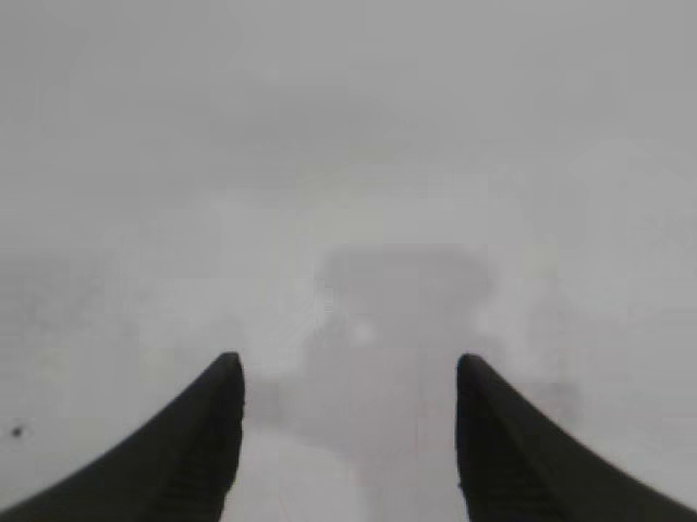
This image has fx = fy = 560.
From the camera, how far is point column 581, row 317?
Roughly 0.232 metres from the viewpoint.
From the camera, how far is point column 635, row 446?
Roughly 0.228 metres from the viewpoint.
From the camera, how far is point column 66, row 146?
Roughly 0.267 metres from the viewpoint.
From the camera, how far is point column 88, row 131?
Roughly 0.266 metres from the viewpoint.
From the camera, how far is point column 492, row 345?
Roughly 0.235 metres from the viewpoint.
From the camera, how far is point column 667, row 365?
Roughly 0.228 metres from the viewpoint.
